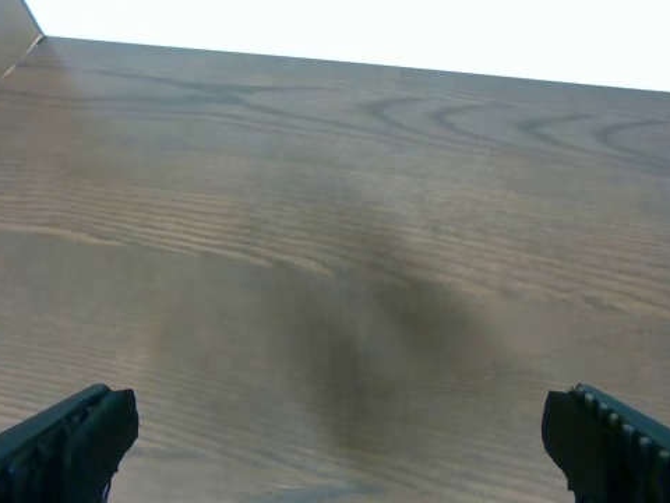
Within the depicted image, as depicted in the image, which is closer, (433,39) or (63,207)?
(63,207)

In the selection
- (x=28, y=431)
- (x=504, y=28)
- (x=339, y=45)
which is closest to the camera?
(x=28, y=431)

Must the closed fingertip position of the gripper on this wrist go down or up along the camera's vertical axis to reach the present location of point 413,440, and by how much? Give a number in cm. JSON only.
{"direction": "down", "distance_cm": 11.8}

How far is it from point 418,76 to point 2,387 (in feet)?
1.918

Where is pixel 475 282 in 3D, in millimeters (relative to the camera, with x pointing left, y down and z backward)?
(-137, 31, -440)

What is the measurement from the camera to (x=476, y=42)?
587 millimetres

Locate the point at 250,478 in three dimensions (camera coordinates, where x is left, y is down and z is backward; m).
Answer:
(0.065, 0.175, -0.349)

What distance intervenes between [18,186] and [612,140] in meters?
0.706

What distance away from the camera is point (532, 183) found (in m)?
0.509

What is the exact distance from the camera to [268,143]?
1.819ft

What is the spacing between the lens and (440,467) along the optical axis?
35.0 centimetres

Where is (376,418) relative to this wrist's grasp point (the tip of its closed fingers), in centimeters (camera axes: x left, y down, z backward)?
(-3.3, 10.3, -27.7)

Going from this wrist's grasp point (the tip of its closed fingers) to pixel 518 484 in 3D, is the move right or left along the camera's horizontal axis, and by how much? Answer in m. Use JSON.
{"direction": "right", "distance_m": 0.140}

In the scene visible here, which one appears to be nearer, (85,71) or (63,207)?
(63,207)

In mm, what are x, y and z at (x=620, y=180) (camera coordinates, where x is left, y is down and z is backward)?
(-327, -81, -509)

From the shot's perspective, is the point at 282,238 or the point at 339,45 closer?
the point at 282,238

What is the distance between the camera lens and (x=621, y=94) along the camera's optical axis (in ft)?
1.946

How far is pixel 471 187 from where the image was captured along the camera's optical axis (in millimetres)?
507

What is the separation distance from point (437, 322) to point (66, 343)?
13.39 inches

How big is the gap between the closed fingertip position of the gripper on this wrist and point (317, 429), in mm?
295

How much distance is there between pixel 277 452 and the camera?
0.359m

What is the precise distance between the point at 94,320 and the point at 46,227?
0.139 m

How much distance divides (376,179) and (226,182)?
0.559 feet

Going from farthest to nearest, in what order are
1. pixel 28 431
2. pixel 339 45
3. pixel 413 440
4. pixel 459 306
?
pixel 339 45 → pixel 459 306 → pixel 413 440 → pixel 28 431

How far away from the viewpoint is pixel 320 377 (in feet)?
1.285

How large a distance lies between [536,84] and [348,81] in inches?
10.07

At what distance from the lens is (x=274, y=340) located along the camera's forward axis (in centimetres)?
41.2
